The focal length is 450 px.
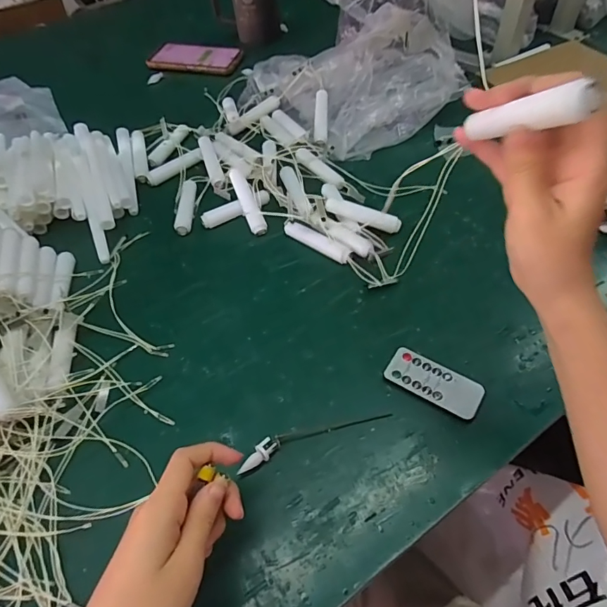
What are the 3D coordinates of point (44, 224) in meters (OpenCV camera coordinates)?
(-0.334, -0.101, 0.574)

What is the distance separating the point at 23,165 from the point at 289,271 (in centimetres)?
36.5

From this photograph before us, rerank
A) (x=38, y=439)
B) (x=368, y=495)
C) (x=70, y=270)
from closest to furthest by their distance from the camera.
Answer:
1. (x=368, y=495)
2. (x=38, y=439)
3. (x=70, y=270)

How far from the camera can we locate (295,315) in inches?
18.39

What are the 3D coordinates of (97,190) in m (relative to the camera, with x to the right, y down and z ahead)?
(-0.256, -0.140, 0.553)

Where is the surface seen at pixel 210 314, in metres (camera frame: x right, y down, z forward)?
(-0.100, 0.012, 0.476)

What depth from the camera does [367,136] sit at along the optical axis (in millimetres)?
644

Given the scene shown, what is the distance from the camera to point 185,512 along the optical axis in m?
0.279

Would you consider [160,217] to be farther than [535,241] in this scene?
Yes

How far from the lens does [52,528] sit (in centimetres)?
35.7

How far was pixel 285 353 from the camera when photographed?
44.0 centimetres

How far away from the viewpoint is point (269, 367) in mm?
433

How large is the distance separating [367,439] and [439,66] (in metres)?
0.545

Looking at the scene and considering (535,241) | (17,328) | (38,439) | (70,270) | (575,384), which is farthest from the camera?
(70,270)

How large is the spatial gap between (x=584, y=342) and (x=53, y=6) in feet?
8.790

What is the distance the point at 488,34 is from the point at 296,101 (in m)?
0.372

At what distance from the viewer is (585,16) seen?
2.748 ft

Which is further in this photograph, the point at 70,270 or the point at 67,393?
the point at 70,270

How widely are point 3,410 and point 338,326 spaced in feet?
1.009

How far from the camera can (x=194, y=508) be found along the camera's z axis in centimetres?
28.3

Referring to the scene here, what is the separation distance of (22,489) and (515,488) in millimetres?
667

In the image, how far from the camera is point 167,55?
83.4 centimetres

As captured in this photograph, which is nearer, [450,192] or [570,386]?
[570,386]
